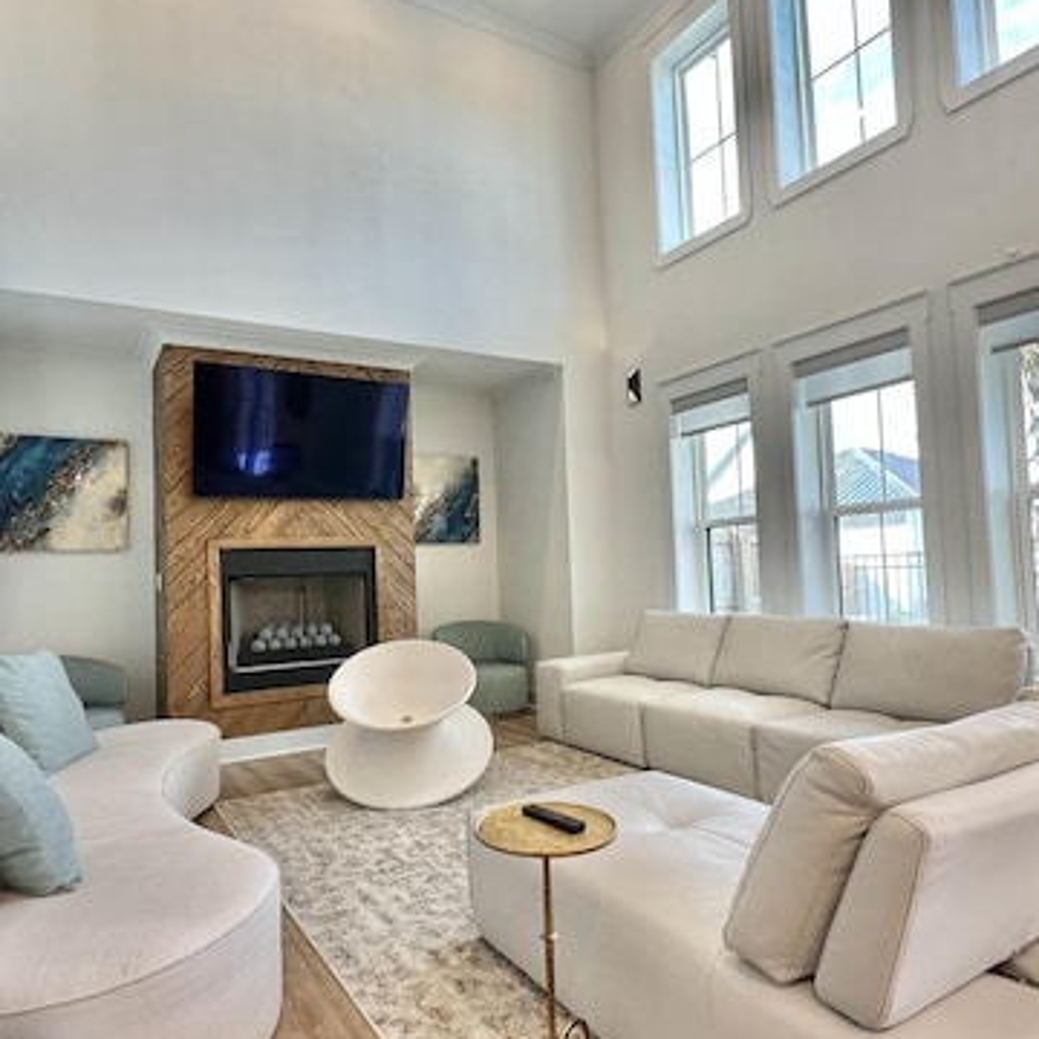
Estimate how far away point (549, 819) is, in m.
1.75
